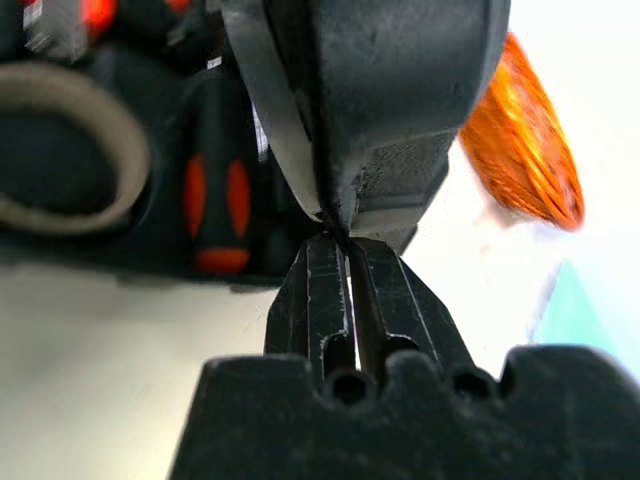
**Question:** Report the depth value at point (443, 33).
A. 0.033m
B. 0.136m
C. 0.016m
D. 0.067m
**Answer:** D

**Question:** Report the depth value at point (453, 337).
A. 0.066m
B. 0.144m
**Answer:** A

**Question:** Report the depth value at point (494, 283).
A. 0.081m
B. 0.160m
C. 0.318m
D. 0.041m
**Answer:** C

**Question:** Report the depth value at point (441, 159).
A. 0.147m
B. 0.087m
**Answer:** B

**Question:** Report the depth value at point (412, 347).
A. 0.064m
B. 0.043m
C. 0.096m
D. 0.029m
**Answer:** A

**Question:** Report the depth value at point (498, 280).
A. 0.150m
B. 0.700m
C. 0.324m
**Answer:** C

